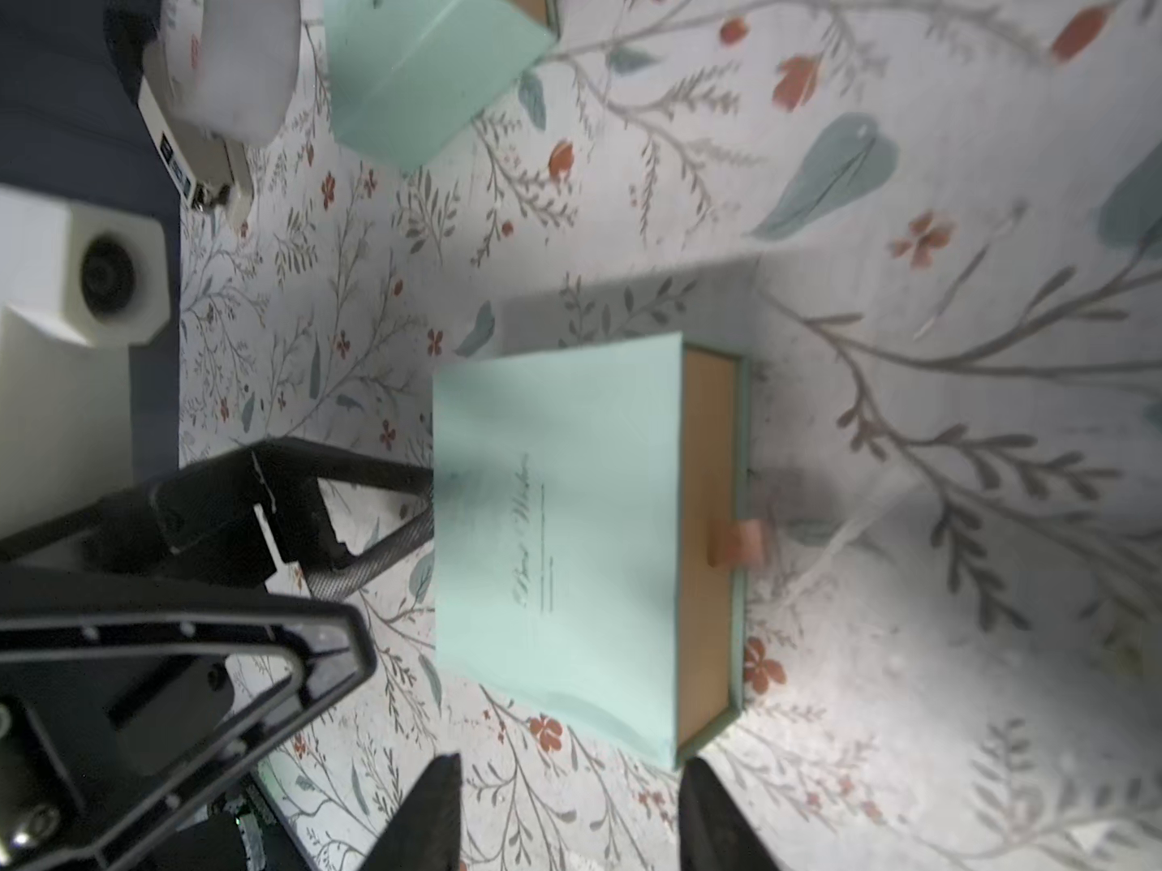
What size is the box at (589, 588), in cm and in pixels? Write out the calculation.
Real size ≈ 8.9 cm
Opposite edges: (589, 734), (591, 348)
Apparent size = √((591 − 589)² + (734 − 348)²) = 386 px
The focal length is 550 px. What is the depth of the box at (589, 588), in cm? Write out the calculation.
Depth = focal length × real size / apparent size = 550 × 8.9 / 386 = 12.7 cm
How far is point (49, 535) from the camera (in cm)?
14.0
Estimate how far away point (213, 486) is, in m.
0.180
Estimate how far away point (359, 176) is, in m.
0.271
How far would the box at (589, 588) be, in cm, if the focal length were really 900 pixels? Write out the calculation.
Depth = focal length × real size / apparent size = 900 × 8.9 / 386 = 20.8 cm
